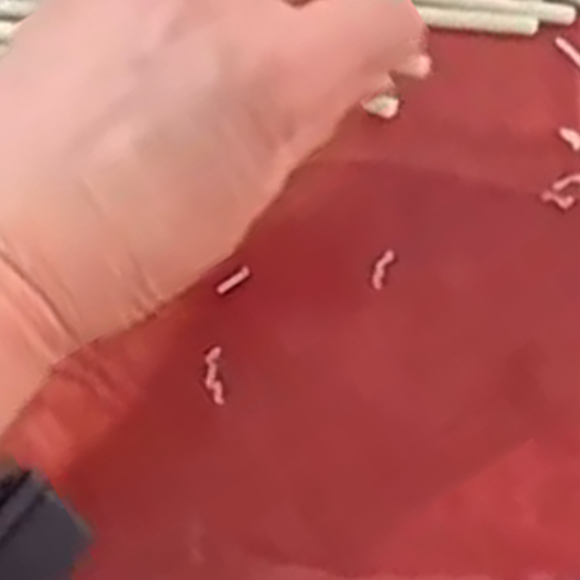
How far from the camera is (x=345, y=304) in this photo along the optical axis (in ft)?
1.385

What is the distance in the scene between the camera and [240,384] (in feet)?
1.342

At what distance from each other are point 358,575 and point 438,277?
0.089 metres

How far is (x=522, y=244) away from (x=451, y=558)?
95 millimetres

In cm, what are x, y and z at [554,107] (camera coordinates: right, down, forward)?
(8.0, -5.5, 45.1)

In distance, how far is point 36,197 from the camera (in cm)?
31.8

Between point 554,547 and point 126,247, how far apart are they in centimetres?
15.3

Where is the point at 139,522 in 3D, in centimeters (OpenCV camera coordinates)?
(-4.0, 6.1, 39.3)

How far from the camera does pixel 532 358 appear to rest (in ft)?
1.383

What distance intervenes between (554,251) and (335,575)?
11.6 centimetres

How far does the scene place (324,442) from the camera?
0.401 meters

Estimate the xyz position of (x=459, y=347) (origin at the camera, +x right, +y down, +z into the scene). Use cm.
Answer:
(4.7, 1.6, 42.0)

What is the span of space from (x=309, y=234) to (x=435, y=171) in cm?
4.3

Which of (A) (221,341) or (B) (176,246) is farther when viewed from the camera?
(A) (221,341)

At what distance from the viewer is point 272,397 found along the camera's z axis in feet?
1.334

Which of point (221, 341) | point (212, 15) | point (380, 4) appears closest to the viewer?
point (212, 15)

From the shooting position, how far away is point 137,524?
393mm

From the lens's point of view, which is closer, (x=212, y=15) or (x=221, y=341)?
(x=212, y=15)

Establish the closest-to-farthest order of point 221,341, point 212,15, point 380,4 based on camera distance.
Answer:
point 212,15 < point 380,4 < point 221,341

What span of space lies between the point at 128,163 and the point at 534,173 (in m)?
0.165

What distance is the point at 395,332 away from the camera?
419mm

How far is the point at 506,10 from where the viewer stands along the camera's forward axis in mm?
460
